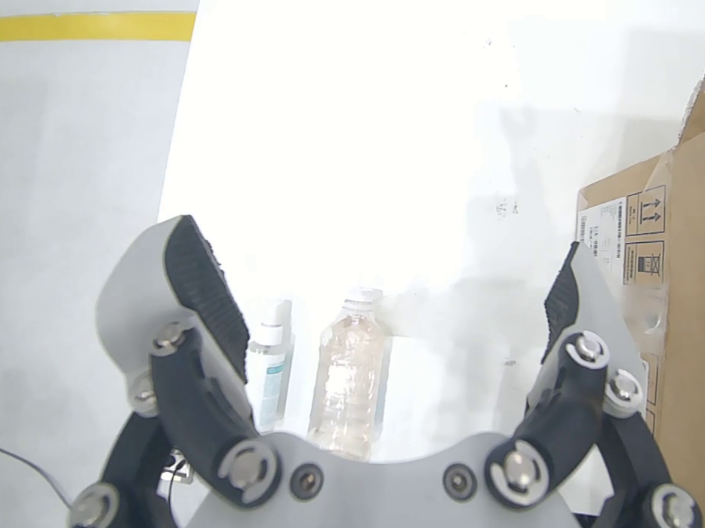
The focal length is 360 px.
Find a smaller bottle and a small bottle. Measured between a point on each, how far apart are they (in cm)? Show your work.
Smaller bottle: at (265, 352), depth ~ 37.8 cm
Small bottle: at (352, 344), depth ~ 37.6 cm
Gap in the image plane ~ 9.3 cm
Depth gap = 37.8 - 37.6 = 0.2 cm
Straight-line distance = sqrt(gap in the image plane**2 + depth gap**2) = sqrt(9.3**2 + 0.2**2) = 9.3 cm
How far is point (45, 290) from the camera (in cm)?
110.5
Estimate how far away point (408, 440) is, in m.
0.39
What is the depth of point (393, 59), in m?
0.43
